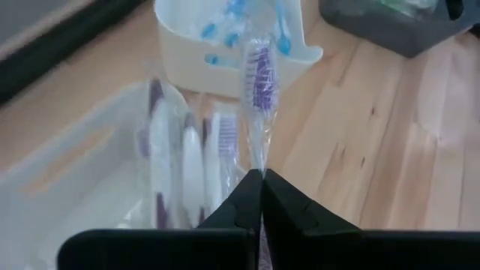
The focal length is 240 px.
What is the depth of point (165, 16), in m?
0.184
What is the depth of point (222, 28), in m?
0.197
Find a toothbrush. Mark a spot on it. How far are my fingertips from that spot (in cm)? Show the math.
Where the fingertips would meet: at (264, 179), depth ≈ 11.0 cm
Toothbrush: at (193, 184), depth ≈ 15.1 cm
Ahead = object depth - fingertip depth = 15.1 - 11.0 = 4.1 cm
Right of the fingertips ≈ -4.0 cm
Down from the fingertips ≈ 1.0 cm
Total distance = √(ahead² + right² + down²) = √(4.1² + (-4.0)² + 1.0²) = 5.8 cm
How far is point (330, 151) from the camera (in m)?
0.272
